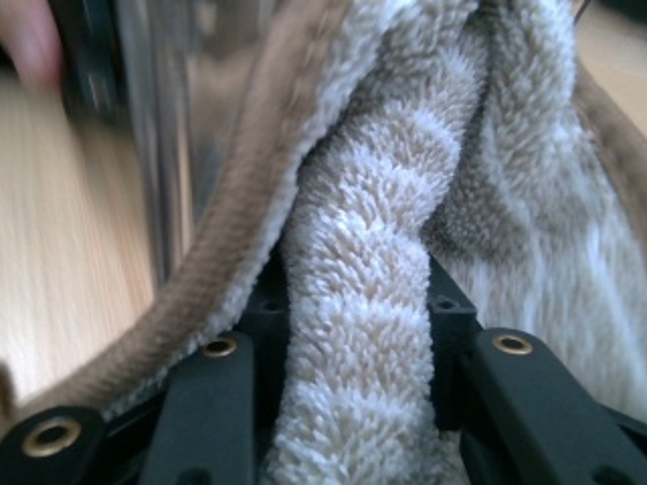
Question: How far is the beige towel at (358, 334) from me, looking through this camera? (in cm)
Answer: approximately 7.2 centimetres

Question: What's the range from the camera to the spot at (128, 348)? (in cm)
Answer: approximately 6.7 centimetres

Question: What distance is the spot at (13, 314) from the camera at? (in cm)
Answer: approximately 13.3 centimetres

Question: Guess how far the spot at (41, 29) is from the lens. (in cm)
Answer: approximately 12.9 centimetres

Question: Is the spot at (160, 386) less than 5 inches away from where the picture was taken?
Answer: yes

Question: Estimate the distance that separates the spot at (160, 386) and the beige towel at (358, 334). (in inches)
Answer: approximately 1.3 inches

